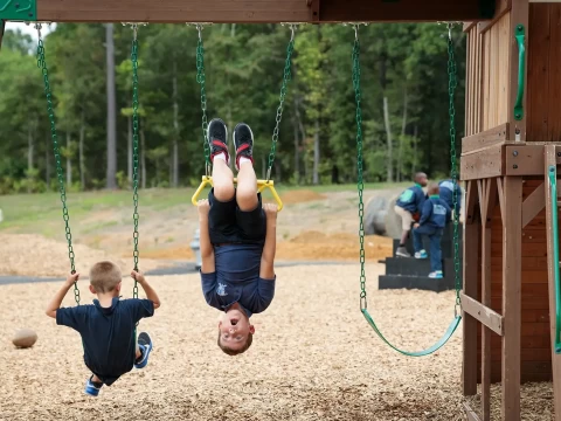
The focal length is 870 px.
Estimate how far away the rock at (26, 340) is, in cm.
1071.1
